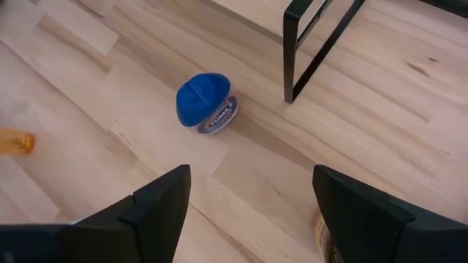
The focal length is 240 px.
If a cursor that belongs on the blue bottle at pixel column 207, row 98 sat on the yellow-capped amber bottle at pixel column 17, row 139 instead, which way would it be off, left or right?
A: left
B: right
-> A
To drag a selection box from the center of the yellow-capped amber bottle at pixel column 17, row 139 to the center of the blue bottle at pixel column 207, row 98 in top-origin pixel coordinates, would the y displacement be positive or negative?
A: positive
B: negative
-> B
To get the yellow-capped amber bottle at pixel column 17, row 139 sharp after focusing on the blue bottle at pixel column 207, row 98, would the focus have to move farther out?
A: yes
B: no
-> A
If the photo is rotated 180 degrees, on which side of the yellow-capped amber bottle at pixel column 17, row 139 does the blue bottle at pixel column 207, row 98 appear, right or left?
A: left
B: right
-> A
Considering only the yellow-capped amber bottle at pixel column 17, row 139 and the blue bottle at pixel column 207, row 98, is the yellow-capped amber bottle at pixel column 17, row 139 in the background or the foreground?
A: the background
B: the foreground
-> A
